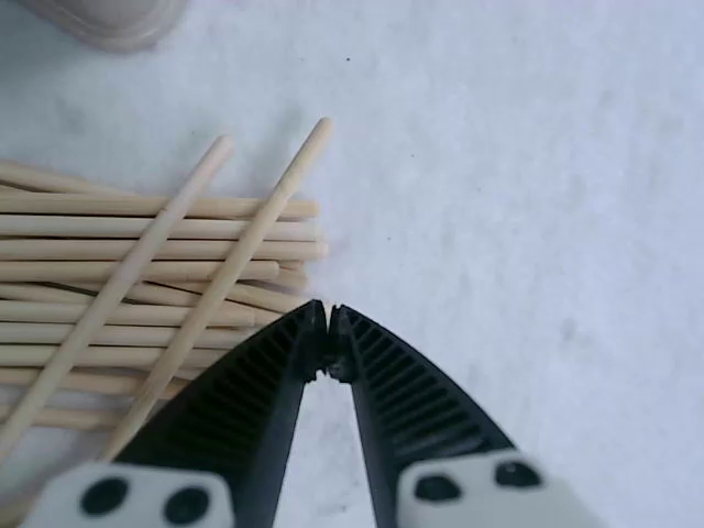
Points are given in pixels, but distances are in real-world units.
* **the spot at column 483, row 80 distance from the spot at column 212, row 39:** 96 mm
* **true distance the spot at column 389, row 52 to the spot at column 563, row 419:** 146 mm
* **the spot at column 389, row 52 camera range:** 178 mm
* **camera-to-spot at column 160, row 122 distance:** 164 mm
